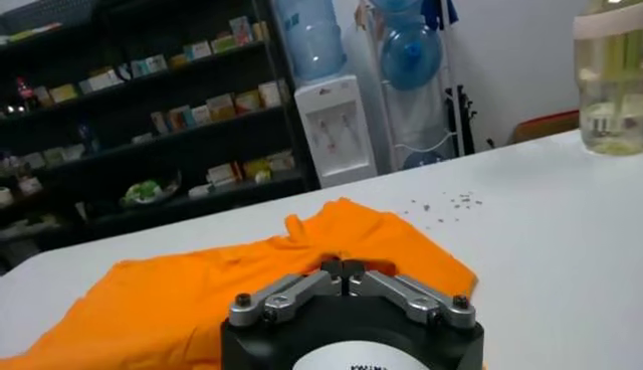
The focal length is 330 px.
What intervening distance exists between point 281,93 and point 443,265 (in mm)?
1411

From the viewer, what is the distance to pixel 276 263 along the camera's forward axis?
17.34 inches

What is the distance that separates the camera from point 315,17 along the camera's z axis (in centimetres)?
145.8

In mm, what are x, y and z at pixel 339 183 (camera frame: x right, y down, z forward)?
(70, -25, 1661)

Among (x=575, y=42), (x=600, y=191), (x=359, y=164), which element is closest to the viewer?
(x=600, y=191)

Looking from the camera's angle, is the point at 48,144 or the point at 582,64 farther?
the point at 48,144

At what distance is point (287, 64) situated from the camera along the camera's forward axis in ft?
5.811

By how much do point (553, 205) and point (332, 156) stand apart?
1.266 metres

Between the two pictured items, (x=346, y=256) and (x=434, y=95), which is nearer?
(x=346, y=256)

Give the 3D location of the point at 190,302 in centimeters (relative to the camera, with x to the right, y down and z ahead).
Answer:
(-16.8, 14.1, 41.2)

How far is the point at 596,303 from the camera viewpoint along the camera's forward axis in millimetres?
271

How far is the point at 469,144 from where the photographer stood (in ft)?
5.847

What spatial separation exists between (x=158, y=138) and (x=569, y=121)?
7.201 ft

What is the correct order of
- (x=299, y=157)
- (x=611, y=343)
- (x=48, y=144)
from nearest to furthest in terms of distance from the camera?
(x=611, y=343) < (x=299, y=157) < (x=48, y=144)

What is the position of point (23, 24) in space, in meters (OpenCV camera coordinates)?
(-1.652, -0.897, 1.817)

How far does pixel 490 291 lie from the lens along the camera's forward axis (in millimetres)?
311

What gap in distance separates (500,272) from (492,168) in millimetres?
248

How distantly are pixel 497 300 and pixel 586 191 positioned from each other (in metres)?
0.220

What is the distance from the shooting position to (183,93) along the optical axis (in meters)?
1.906

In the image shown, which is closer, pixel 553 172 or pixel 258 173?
pixel 553 172

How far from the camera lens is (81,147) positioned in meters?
1.946

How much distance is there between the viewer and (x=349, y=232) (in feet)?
1.511

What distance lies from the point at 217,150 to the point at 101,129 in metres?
0.730
